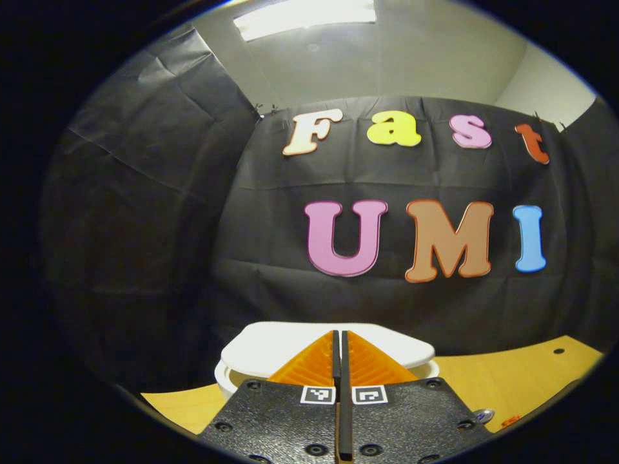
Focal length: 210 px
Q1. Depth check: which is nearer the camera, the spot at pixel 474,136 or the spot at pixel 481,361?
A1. The spot at pixel 481,361

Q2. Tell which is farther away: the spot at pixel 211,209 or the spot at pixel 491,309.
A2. The spot at pixel 211,209

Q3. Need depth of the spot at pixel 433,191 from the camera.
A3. 0.564 m

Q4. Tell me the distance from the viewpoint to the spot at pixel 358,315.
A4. 0.608 m

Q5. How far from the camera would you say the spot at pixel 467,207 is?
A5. 0.504 m

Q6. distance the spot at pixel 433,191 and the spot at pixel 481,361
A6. 0.681 m

